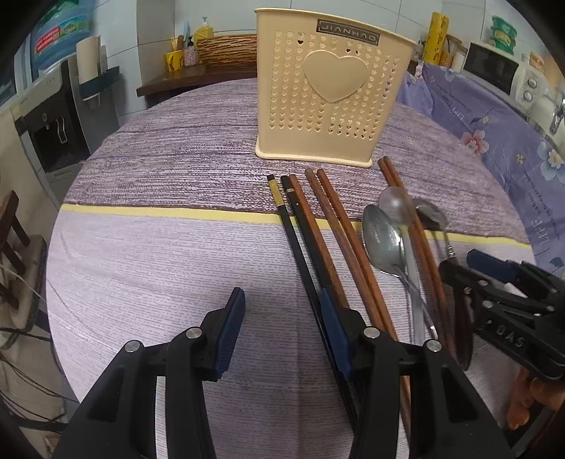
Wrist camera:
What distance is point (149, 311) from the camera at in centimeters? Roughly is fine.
11
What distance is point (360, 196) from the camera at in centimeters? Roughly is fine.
19
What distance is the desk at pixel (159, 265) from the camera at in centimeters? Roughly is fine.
13
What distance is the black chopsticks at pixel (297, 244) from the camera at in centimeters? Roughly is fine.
15
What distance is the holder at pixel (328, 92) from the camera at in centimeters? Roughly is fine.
16
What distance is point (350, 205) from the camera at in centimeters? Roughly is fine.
18
